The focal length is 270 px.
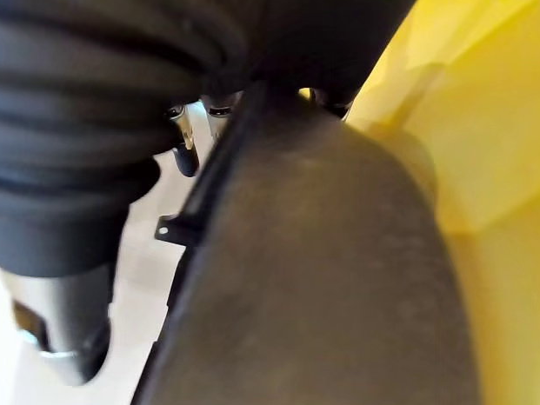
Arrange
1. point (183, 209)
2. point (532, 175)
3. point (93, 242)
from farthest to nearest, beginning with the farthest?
point (532, 175) > point (183, 209) > point (93, 242)

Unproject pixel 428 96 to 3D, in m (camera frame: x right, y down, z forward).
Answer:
(0.093, -0.063, 0.173)

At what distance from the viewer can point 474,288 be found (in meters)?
0.111

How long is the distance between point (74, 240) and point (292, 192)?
6.0cm

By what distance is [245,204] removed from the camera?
0.080 meters

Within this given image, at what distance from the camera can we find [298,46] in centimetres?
7.0

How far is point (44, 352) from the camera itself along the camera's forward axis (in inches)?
3.13

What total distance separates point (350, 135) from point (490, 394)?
10.2cm

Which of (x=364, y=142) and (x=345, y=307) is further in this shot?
(x=364, y=142)

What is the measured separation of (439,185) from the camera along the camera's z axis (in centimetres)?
14.3

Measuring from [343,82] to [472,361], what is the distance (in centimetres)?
9.1

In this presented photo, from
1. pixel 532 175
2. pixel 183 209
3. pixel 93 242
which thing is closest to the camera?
pixel 93 242

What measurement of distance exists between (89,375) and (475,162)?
0.178m

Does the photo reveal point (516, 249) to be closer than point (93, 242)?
No

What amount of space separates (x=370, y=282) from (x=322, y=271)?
0.017m

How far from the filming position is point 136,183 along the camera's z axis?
0.059 meters

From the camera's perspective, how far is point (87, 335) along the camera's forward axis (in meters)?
0.076

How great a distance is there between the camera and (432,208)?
130 millimetres

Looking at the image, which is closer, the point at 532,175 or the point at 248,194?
the point at 248,194

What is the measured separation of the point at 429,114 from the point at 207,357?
0.172m

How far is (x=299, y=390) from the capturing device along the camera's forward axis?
6.9cm

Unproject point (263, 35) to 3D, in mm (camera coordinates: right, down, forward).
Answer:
(-2, -37, 64)

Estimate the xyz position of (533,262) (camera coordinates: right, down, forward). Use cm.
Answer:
(9.3, 2.1, 10.0)
